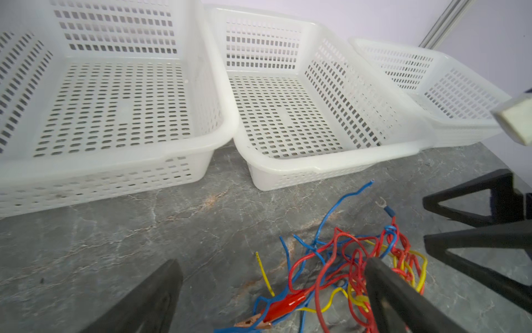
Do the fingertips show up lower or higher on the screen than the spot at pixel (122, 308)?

higher

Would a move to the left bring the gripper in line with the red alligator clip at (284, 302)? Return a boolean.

false

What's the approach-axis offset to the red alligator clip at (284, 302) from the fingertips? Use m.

0.04 m

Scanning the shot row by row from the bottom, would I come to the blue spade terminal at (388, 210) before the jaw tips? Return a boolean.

false

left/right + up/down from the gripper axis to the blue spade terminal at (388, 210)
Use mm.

right: 173 mm, down: 87 mm

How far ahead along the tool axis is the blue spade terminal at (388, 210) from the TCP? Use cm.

15 cm

